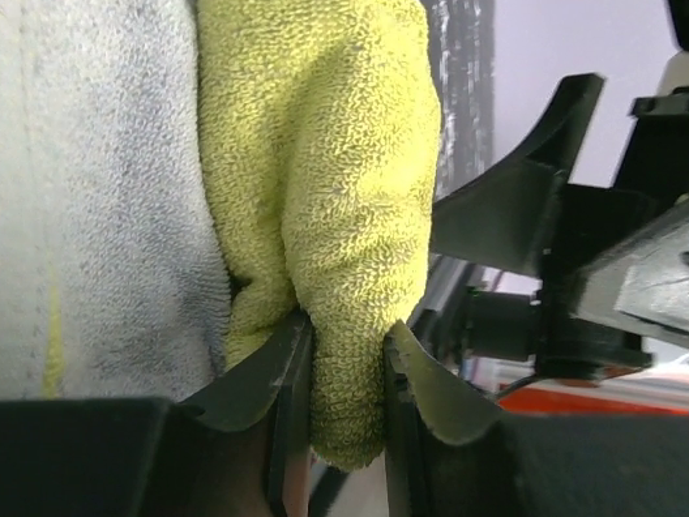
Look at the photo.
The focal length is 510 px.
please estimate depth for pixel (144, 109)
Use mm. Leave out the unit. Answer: 115
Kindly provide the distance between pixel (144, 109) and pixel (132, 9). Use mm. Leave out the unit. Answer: 21
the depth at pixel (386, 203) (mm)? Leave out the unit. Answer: 126
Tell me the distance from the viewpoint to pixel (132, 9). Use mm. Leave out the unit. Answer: 111
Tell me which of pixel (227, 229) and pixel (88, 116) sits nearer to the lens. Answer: pixel (88, 116)
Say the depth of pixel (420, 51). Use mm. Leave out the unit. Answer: 142
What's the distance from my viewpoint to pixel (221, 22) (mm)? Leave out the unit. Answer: 125
